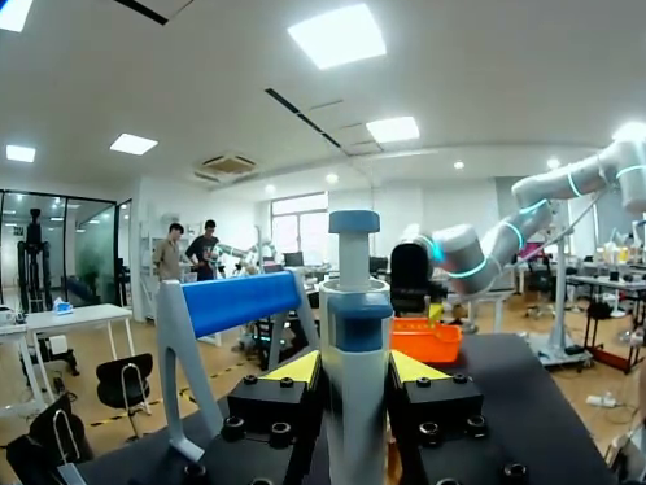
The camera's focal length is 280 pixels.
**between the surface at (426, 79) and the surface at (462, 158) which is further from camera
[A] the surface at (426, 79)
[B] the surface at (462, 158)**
B

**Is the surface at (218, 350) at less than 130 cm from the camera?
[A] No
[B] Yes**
A

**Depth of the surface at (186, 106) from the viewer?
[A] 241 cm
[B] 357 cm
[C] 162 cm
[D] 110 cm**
A

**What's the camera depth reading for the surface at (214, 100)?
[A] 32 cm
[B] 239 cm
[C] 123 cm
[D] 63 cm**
B

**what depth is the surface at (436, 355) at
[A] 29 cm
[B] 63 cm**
B

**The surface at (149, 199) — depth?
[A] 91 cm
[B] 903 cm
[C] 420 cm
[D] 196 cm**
C

